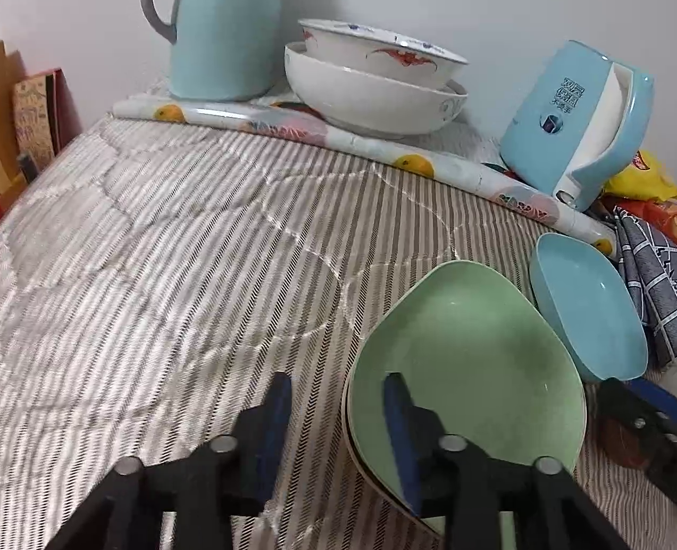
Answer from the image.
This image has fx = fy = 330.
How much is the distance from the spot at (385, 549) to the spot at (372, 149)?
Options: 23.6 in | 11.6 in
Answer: 11.6 in
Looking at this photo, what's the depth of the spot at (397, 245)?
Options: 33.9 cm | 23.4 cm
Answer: 23.4 cm
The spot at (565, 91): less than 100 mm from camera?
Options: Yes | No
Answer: No
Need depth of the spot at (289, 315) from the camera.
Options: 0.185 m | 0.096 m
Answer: 0.185 m
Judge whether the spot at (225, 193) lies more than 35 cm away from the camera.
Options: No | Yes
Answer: No
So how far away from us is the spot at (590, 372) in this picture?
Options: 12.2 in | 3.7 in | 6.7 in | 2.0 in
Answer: 6.7 in
